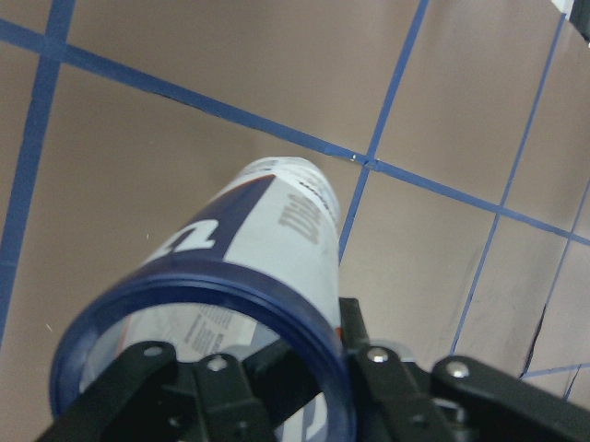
camera depth of the point at column 40, row 86 (centimetres)	22.3
depth reading for the point at column 111, row 355 (centimetres)	12.6
the point at column 558, row 173 camera range (centimetres)	59.2
